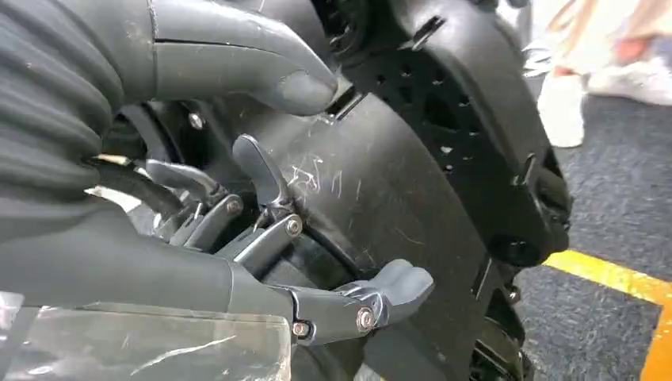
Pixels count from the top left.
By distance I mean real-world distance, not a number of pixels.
Checking: how far is the spot at (623, 213) from the spot at (594, 313)?
about 29 centimeters
What's the distance from my viewpoint to the spot at (621, 173)?
about 88 centimeters
How far are the spot at (540, 313) and the spot at (582, 138) from each other?
about 61 centimeters
Estimate how far from the lens the spot at (623, 213) is.
about 79 centimeters
Does the gap between the lens and the spot at (540, 313) exceed 100 centimeters? Answer yes or no.
no
